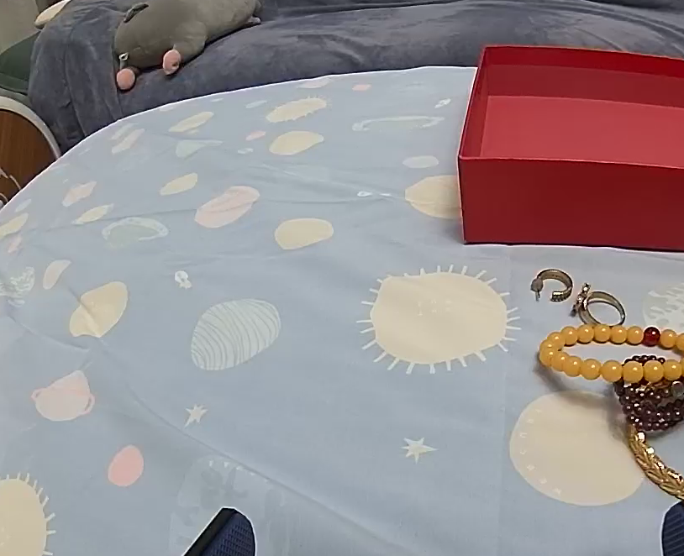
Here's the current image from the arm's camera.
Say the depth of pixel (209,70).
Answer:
Depth: 41.0 inches.
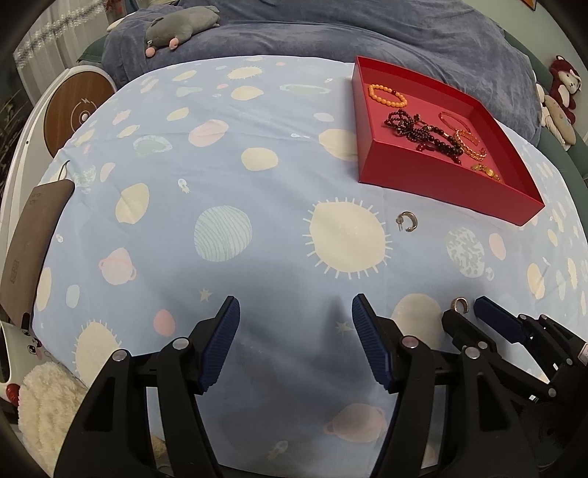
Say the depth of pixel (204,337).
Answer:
Depth: 3.2 inches.
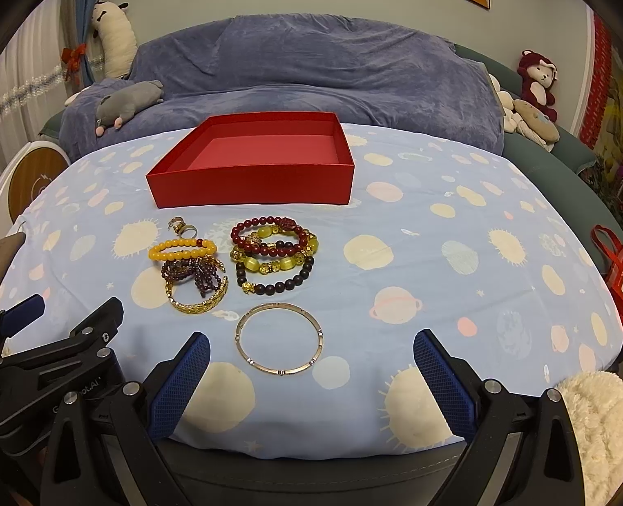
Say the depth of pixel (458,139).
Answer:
Depth: 35.0 inches.
